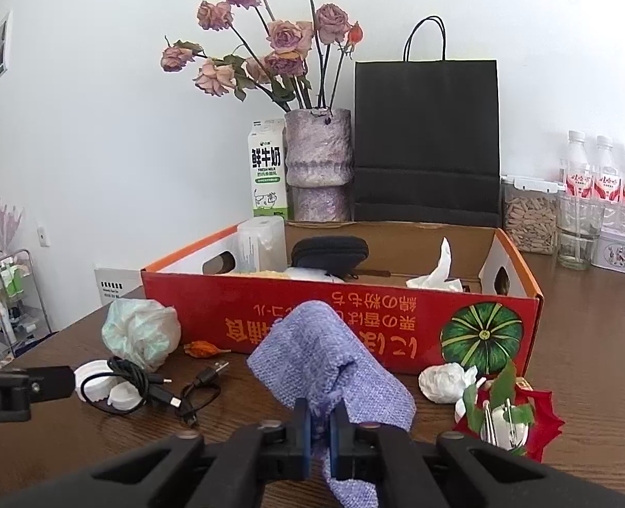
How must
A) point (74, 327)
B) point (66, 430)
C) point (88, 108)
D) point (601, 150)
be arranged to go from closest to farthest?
1. point (66, 430)
2. point (74, 327)
3. point (601, 150)
4. point (88, 108)

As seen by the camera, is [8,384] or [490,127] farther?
[490,127]

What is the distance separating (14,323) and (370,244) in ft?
6.061

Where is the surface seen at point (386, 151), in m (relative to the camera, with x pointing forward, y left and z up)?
(0.652, -0.128, 0.183)

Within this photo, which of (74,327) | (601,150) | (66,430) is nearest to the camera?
(66,430)

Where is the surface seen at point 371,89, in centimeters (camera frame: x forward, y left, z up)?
(63.9, -10.2, 29.8)

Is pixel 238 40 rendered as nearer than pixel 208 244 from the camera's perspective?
No

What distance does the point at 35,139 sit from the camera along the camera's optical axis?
122.3 centimetres

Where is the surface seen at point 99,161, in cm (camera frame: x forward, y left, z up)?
(109.8, 68.9, 32.7)

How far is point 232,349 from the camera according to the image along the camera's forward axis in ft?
1.040

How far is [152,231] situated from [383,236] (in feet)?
2.688

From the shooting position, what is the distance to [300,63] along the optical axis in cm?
59.5

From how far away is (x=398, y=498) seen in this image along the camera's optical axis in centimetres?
5.7

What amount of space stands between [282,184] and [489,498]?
0.746 m

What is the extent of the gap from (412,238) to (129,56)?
100.4 centimetres

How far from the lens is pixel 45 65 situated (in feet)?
3.630

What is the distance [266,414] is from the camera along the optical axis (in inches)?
9.36

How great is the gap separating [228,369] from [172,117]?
85.5 centimetres

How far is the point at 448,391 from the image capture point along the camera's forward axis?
0.230 metres

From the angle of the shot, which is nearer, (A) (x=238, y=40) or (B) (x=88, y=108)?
(A) (x=238, y=40)

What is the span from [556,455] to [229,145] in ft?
2.927

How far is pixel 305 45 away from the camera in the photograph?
1.893ft

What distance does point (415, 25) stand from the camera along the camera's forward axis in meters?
0.655
